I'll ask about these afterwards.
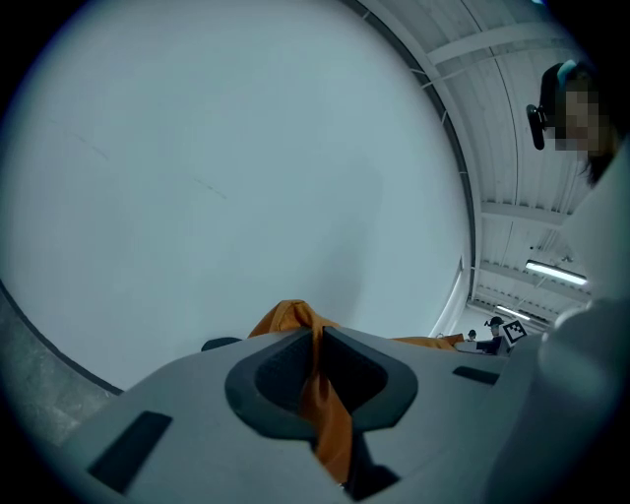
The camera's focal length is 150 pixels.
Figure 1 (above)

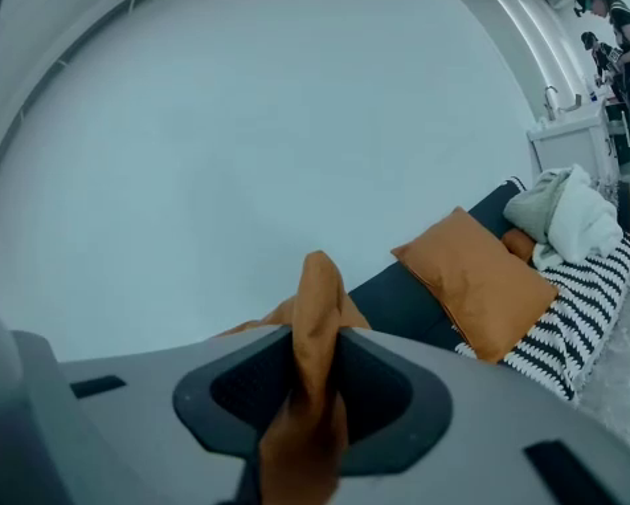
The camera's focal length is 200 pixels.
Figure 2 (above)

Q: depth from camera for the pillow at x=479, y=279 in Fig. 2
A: 50.8 cm.
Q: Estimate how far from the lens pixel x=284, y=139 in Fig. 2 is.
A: Close to 68.0 cm.
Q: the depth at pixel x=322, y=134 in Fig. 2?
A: The depth is 68.8 cm.
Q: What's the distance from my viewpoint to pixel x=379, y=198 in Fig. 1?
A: Pixel x=379, y=198 in Fig. 1 sits about 57.7 cm away.
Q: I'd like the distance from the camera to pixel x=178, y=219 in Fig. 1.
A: The camera is 28.9 cm from pixel x=178, y=219 in Fig. 1.
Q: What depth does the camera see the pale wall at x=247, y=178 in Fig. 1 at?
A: The depth is 34.9 cm.
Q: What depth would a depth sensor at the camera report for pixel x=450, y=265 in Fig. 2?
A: I'd say 57.2 cm.
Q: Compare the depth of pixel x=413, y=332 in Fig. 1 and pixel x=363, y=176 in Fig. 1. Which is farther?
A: I think pixel x=413, y=332 in Fig. 1.
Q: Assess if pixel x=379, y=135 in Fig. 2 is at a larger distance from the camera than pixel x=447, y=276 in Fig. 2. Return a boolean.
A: True
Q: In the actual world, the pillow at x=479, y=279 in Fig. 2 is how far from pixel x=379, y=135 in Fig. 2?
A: Roughly 64.2 cm.
